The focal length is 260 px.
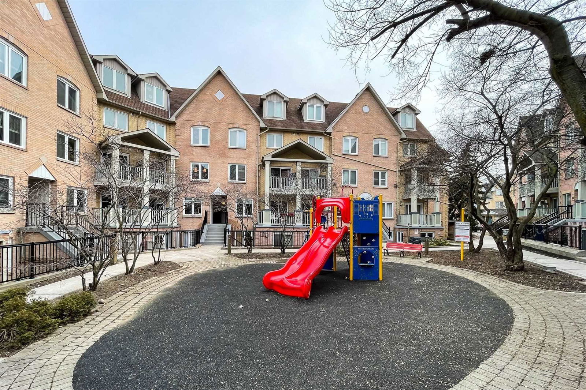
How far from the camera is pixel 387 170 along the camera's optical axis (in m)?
24.4

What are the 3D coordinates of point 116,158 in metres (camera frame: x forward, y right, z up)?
(9.80, -6.77, 1.41)

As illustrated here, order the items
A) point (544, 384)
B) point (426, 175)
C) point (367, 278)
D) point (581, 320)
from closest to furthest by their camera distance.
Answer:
point (544, 384) → point (581, 320) → point (367, 278) → point (426, 175)

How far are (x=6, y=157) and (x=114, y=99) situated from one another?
8.74m

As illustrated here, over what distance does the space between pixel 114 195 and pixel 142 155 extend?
12699 mm

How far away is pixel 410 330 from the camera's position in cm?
445

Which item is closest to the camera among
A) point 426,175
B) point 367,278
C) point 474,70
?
point 474,70

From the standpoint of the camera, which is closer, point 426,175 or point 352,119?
point 426,175

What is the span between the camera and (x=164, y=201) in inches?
429

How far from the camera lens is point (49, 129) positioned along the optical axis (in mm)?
13500

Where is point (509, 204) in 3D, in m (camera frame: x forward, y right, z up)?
(9.53, 8.08, -0.36)

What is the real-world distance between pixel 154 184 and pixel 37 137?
369 inches

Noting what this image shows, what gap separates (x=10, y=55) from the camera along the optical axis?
459 inches

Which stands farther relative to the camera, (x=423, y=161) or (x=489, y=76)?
(x=423, y=161)

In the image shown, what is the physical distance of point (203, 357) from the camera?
11.6 feet

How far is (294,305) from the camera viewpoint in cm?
565

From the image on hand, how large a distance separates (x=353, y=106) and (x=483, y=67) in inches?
737

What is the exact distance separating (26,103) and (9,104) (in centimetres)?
84

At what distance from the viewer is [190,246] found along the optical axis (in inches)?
634

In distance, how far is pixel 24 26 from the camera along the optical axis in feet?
40.5

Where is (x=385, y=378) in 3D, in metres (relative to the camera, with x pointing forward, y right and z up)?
(3.12, 1.13, -2.23)

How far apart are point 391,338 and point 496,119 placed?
9.10 metres
